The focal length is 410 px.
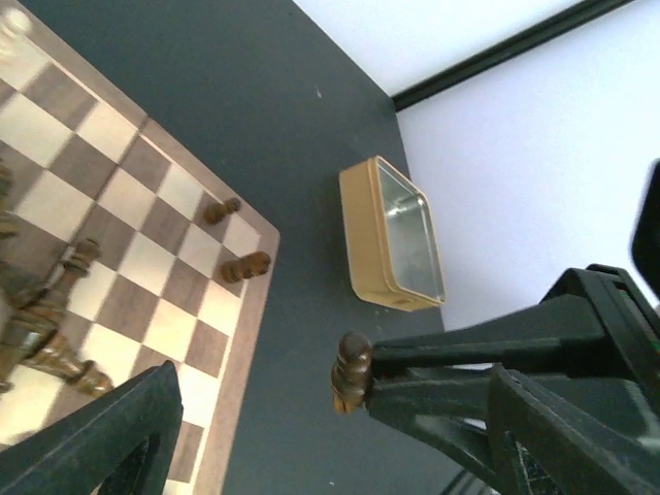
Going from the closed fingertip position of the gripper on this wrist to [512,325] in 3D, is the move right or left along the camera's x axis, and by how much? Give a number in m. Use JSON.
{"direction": "right", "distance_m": 0.063}

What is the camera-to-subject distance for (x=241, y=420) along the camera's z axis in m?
0.30

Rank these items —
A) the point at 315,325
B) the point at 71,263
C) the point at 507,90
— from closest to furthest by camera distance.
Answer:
1. the point at 71,263
2. the point at 315,325
3. the point at 507,90

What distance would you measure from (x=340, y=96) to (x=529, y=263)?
44.0 cm

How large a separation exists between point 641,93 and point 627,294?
71.4cm

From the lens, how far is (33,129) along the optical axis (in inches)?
8.28

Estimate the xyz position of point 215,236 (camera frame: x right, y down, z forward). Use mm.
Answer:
(-86, -10, 298)

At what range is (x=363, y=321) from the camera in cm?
49.8

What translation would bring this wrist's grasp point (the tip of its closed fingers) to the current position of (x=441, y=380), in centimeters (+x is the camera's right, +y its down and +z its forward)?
(3.6, 1.0, 3.7)

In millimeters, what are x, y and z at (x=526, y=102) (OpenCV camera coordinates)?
(372, -283, 766)

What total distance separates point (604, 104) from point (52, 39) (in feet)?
2.62

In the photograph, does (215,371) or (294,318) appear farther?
(294,318)

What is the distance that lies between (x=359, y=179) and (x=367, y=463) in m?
0.33

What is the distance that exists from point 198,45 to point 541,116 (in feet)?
2.10

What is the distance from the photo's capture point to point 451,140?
2.745ft

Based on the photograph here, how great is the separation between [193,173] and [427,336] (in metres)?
0.22

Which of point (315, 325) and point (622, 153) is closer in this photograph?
point (315, 325)

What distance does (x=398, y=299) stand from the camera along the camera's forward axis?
53.2 centimetres

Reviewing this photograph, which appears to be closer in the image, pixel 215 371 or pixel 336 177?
pixel 215 371

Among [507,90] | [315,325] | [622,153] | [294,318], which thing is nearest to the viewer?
[294,318]

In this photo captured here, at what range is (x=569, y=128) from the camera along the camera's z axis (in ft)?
2.36

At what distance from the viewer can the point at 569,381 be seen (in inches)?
4.83

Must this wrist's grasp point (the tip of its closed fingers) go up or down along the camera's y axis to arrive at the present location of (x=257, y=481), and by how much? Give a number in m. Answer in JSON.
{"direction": "down", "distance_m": 0.139}

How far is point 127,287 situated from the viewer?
0.23m

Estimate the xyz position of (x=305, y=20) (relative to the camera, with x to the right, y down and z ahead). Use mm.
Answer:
(-39, -345, 601)

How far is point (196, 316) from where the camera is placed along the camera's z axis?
10.46 inches

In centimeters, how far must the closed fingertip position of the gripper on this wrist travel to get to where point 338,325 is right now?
35.6
